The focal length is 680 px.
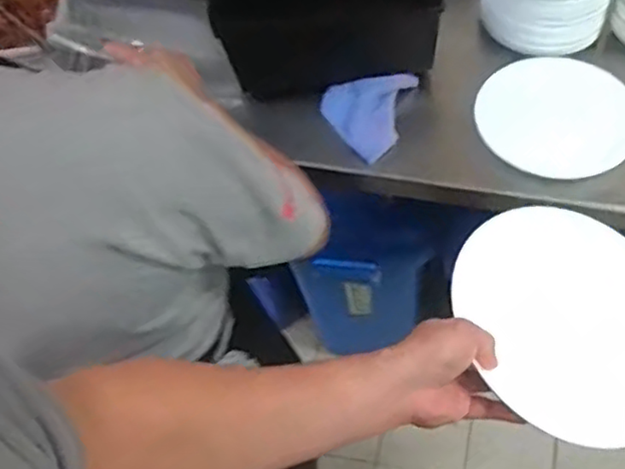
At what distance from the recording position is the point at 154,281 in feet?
1.907

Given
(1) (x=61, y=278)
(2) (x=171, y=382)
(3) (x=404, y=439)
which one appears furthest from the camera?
(3) (x=404, y=439)

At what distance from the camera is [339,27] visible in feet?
3.393

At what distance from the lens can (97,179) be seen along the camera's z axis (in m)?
0.528

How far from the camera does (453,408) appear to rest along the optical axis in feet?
1.870

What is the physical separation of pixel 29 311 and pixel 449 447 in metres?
1.310

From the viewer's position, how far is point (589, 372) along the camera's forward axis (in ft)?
2.011

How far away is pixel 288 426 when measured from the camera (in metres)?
0.491

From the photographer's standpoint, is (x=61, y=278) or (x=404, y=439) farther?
(x=404, y=439)

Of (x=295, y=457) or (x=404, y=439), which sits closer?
(x=295, y=457)

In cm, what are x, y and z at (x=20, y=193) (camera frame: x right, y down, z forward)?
(-19.6, -2.6, 51.1)

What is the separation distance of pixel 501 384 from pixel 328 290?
825mm

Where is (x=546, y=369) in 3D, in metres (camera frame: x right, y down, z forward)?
(0.223, 0.129, 0.611)

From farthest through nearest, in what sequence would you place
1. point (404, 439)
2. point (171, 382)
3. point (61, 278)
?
1. point (404, 439)
2. point (61, 278)
3. point (171, 382)

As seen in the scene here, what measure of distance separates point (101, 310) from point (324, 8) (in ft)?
2.122

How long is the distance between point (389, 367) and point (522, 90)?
2.005 feet

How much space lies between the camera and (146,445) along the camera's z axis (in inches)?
17.54

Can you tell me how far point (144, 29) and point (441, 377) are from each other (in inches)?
35.97

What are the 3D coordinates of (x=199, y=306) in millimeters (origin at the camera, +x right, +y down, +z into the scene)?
(-107, 73, 696)

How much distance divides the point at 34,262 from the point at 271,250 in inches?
8.14

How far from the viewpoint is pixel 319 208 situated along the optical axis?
66.4 cm

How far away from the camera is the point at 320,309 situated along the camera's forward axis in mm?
1445
